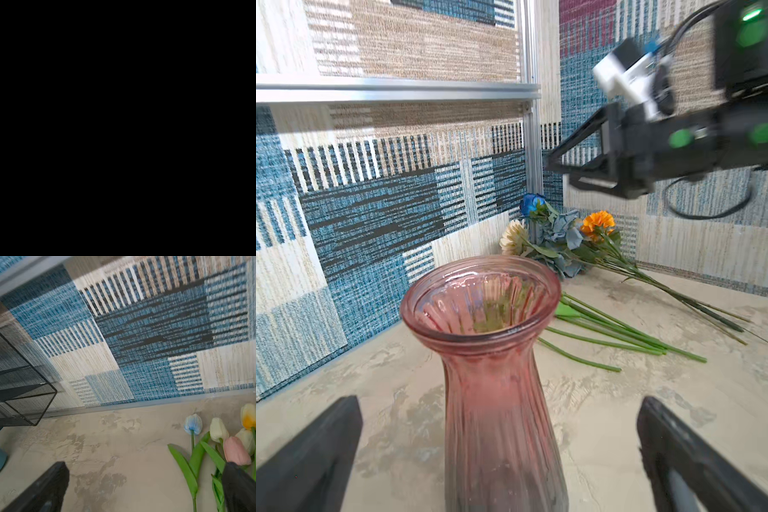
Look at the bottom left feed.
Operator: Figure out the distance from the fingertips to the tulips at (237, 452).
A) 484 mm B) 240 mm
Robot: B
